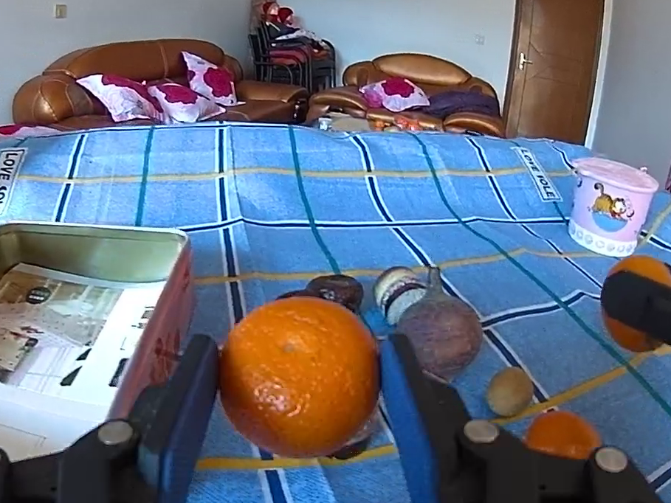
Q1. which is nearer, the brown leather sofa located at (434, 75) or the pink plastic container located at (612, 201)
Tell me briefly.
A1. The pink plastic container, by the look of it.

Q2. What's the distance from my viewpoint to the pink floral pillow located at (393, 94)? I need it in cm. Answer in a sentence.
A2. It's about 333.2cm away.

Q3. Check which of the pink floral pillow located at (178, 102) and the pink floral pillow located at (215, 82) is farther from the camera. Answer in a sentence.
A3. The pink floral pillow located at (215, 82) is more distant.

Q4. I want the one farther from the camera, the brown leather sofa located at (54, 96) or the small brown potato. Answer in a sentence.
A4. That's the brown leather sofa.

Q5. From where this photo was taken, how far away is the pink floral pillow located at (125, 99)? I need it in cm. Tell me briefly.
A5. Looks like 211.1cm.

